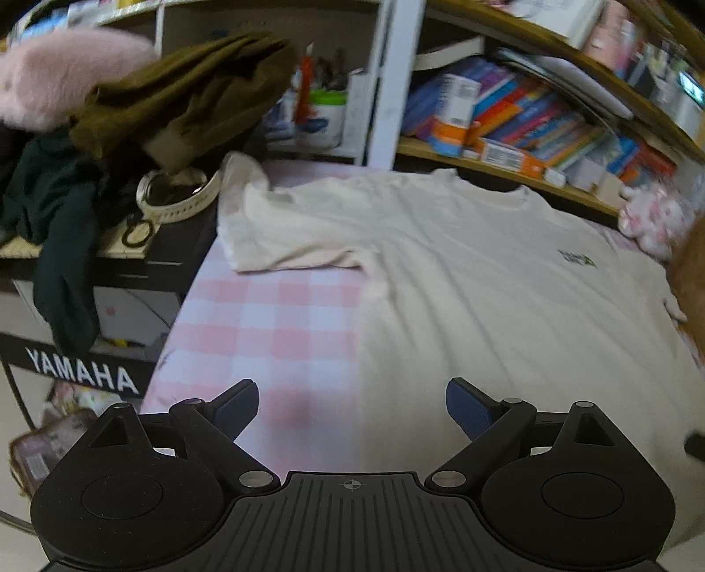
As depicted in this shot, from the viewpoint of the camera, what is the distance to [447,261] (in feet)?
1.097

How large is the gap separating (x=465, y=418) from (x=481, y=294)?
0.208m

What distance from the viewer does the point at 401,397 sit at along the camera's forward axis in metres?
0.205

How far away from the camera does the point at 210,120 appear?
276mm

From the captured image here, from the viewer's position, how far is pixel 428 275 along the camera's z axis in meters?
0.309

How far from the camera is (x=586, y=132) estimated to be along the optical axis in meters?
0.521

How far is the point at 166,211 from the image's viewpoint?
0.278 m

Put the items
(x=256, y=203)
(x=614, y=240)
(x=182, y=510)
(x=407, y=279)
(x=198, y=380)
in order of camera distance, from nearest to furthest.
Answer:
(x=182, y=510)
(x=198, y=380)
(x=407, y=279)
(x=256, y=203)
(x=614, y=240)

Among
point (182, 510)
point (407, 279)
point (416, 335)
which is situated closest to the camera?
point (182, 510)

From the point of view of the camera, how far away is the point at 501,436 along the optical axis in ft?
0.244

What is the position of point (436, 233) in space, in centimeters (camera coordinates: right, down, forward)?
(9.9, -7.9, 37.6)

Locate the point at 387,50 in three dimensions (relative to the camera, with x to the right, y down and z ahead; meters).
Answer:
(0.052, -0.369, 0.378)

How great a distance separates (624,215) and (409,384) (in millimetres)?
727

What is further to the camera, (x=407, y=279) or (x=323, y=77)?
(x=323, y=77)

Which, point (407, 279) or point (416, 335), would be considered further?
point (407, 279)

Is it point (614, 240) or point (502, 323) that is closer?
point (502, 323)

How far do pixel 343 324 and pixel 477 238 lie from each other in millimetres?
233

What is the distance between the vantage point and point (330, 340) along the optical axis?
0.775 ft

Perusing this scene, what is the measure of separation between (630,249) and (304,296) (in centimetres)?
69.5

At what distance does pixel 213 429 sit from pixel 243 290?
0.198 m

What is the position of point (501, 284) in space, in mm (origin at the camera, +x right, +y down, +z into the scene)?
(156, -17, 320)

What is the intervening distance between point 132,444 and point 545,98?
2.473 feet

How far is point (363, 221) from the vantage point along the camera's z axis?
0.369 meters
